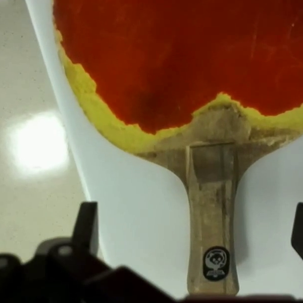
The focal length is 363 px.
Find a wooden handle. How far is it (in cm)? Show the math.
Position in the image: (213, 218)
Opposite edges: (191, 219), (232, 219)
Size in the image = 232 - 191 = 41 px
Actual size: about 2.3 cm
Depth = focal length * actual size / size in the image = 363 * 2.3 / 41 = 20.4 cm
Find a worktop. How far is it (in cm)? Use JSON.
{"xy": [144, 208], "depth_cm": 21.5}
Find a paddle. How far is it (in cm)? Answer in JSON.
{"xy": [204, 84], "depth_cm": 18.0}
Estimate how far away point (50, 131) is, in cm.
114.2
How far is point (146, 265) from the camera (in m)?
0.233
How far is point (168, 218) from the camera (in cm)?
21.8
